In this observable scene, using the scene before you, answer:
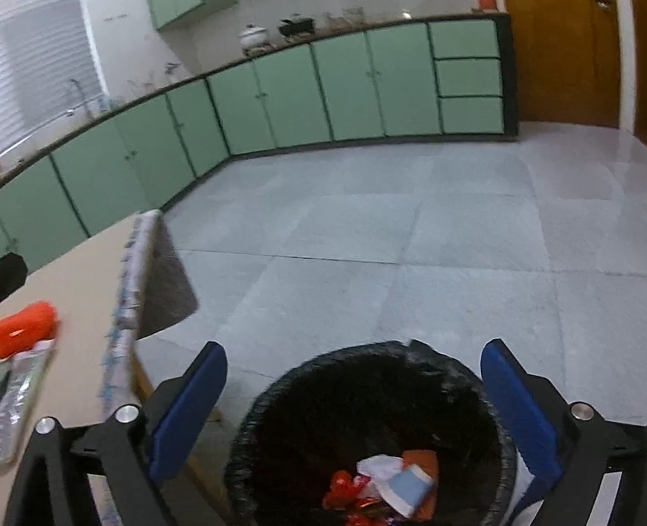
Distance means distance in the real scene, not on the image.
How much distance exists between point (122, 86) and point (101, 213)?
1.199 metres

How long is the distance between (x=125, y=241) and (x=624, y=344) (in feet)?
3.539

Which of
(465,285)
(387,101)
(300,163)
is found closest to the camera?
(465,285)

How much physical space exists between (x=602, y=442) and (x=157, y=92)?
244.8cm

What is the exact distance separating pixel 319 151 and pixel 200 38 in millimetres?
1826

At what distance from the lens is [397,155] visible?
1.809m

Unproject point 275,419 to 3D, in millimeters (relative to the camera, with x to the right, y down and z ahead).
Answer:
(-70, 215, 420)

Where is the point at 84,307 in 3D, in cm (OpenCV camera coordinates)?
(-29.2, 5.6, 32.5)

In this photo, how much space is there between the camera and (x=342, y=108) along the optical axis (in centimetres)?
195.0

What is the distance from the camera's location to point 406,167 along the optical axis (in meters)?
1.642

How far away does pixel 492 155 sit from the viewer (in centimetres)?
154.1

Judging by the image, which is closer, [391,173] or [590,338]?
[590,338]

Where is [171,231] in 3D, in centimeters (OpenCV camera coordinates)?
(-87.1, -17.1, 176.0)

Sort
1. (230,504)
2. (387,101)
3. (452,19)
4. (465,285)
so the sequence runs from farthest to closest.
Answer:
1. (387,101)
2. (452,19)
3. (465,285)
4. (230,504)

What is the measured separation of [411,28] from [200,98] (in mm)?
1599

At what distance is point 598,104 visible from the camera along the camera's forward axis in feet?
5.134

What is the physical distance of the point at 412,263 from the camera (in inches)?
40.86

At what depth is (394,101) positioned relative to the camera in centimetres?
178.4

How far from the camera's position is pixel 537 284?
812 mm

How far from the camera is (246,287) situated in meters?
1.151

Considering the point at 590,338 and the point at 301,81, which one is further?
the point at 301,81

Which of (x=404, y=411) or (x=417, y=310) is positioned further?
(x=417, y=310)

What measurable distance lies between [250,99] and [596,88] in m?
2.537
